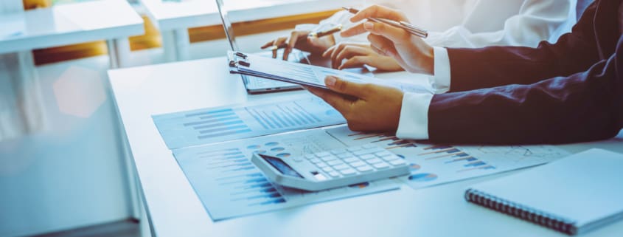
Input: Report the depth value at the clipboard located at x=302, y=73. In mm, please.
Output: About 1348mm.
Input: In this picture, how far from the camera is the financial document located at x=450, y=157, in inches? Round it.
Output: About 47in.
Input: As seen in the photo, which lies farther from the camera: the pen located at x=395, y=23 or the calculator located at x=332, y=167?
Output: The pen.
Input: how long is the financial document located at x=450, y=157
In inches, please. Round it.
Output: About 11in.
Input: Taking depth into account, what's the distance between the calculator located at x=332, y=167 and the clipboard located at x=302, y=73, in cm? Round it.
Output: About 25cm.
